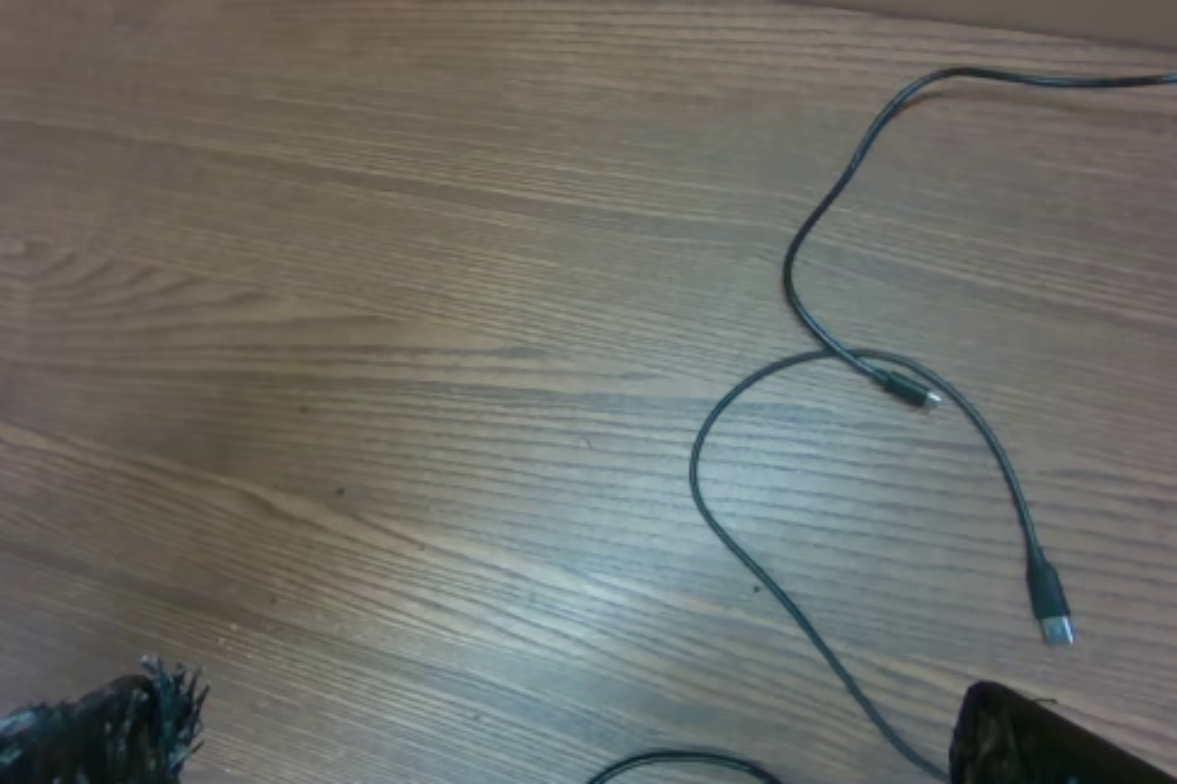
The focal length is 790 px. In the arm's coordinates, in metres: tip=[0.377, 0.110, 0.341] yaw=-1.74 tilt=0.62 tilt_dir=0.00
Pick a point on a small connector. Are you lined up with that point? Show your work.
Small connector: at (901, 387)
Where the gripper would land if lowered vertically: (648, 609)
Offset right in the picture ≈ 0.141 m
Offset up in the picture ≈ 0.123 m
Picture right, in the arm's axes = (cos(yaw), sin(yaw)) = (cos(-1.74), sin(-1.74)) = (-0.168, -0.986)
Picture up, in the arm's axes = (-sin(yaw), cos(yaw)) = (0.986, -0.168)
Move = offset right × picture right + offset up × picture up = 0.141 × (-0.168, -0.986) + 0.123 × (0.986, -0.168) = (0.098, -0.160) m
Target = tip + move = (0.377, 0.110) + (0.098, -0.160) = (0.475, -0.050) m
Length of the move = √(0.098² + (-0.160)²) = 0.188 m
Lined up (within 0.02 m)? 0.188 ≥ 0.02, so no
